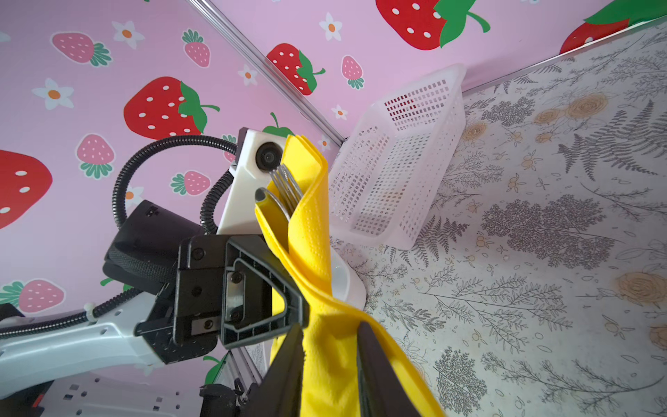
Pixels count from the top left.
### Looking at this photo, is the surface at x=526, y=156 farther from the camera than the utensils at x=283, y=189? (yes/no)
Yes.

